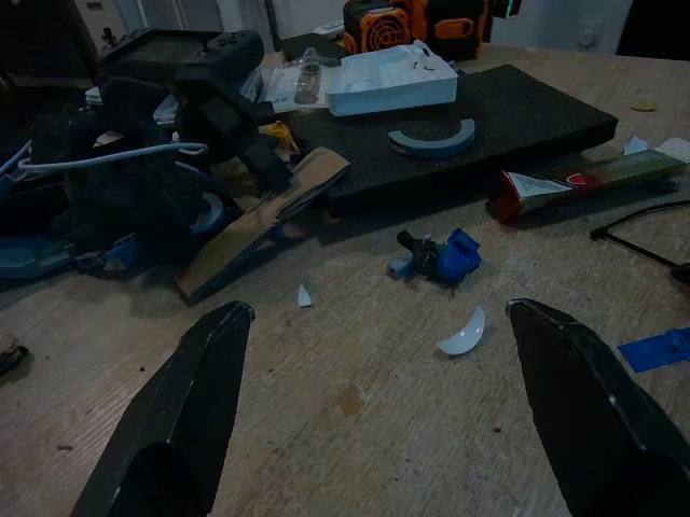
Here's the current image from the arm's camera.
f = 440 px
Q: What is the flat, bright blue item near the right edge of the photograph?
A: It appears to be a strip of blue tape.
Q: Camera-to-white curved shard at pixel column 464, row 335 range (mm)?
A: Somewhere near 238 mm.
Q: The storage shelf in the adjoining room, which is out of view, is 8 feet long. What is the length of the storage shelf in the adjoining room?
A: 8 feet
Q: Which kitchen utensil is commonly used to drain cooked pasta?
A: A colander
Q: Depth to the small blue-and-black scrap at pixel column 439, row 255, please. (in mm)
A: Somewhere near 270 mm.
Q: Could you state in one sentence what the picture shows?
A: The picture shows a cluttered wooden tabletop viewed from between two dark gripper fingers.
Q: Estimate the camera's range to point column 45, row 264. (in mm)
A: Around 308 mm.
Q: In this image, is point column 637, row 100 over 200 mm away from the camera? Write 1 for yes and 0 for no.
A: 1
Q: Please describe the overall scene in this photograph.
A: A dimly lit wooden work surface is cluttered with assorted items, including a dark flat slab, an open light-coloured box, a tube and several small scraps. Dark equipment is piled on the left, and orange-and-black equipment stands at the back. Two dark gripper fingers extend into view from the bottom of the frame.
